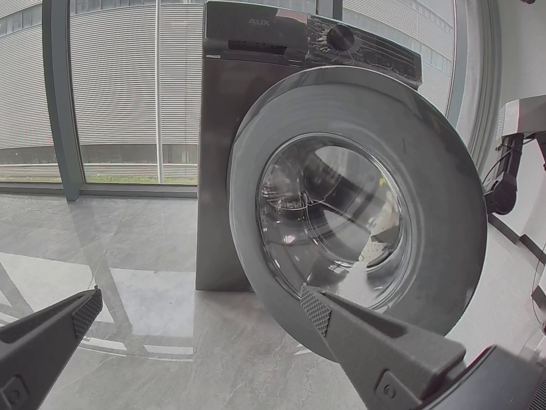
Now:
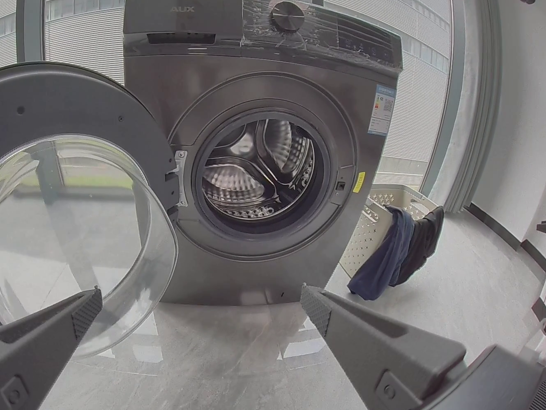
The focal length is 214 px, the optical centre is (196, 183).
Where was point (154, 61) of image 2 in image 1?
[232, 66]
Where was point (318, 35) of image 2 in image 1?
[362, 54]
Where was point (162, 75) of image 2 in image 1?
[239, 79]
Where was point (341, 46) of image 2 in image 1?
[379, 63]
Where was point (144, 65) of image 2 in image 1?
[223, 68]
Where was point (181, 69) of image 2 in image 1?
[255, 75]
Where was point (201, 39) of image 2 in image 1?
[274, 51]
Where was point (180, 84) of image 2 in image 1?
[254, 88]
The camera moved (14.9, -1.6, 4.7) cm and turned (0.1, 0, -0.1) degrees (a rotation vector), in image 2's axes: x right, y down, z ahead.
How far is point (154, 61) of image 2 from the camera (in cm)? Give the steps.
Match in image 1: (232, 66)
Lens distortion: too large to triangulate
Depth ~ 35.1 cm
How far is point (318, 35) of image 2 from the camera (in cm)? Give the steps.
Match in image 1: (362, 54)
Lens distortion: too large to triangulate
Depth ~ 31.0 cm
